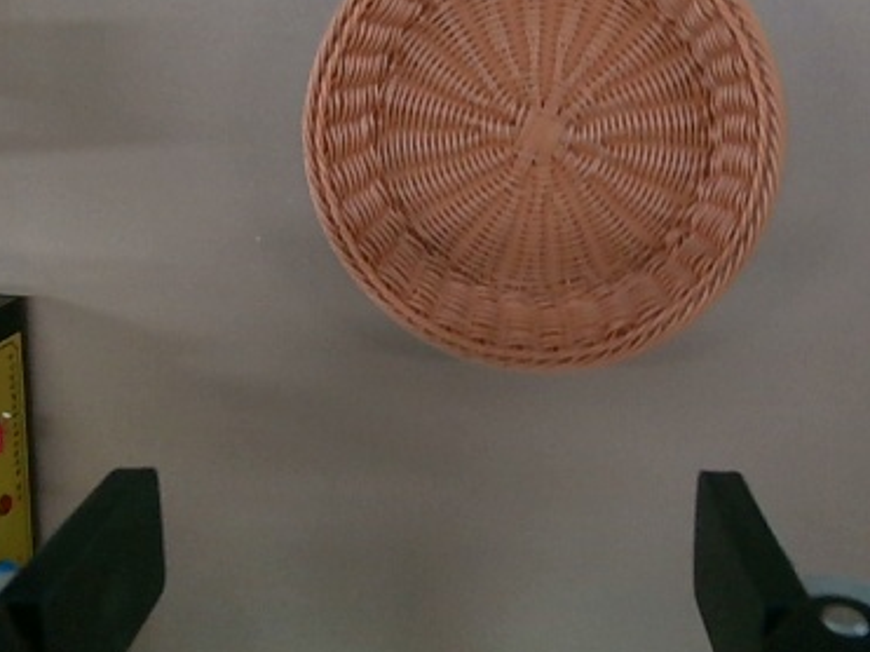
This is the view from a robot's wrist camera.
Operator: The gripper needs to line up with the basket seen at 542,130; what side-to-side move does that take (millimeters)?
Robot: 40 millimeters right
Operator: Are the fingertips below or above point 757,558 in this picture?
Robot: above
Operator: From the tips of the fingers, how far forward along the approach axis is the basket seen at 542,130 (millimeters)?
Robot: approximately 445 millimeters
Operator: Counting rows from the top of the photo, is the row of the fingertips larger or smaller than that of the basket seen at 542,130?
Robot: larger
